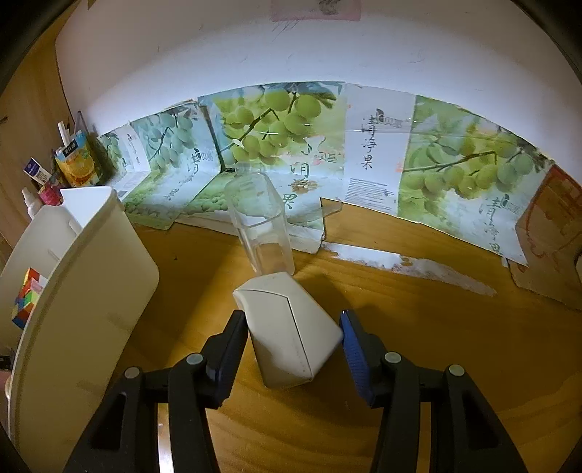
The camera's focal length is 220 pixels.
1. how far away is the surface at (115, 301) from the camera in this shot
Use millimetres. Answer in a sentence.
From where the picture was taken, the surface at (115, 301) is about 115 mm away.
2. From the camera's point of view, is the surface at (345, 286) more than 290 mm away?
No
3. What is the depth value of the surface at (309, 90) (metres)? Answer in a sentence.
Seen from the camera, the surface at (309, 90) lies at a depth of 0.157 m.
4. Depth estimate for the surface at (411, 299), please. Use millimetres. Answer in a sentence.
From the lens, the surface at (411, 299) is about 140 mm away.
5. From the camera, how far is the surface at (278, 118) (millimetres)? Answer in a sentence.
The range from the camera to the surface at (278, 118) is 189 mm.
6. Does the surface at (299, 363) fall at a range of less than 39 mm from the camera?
No
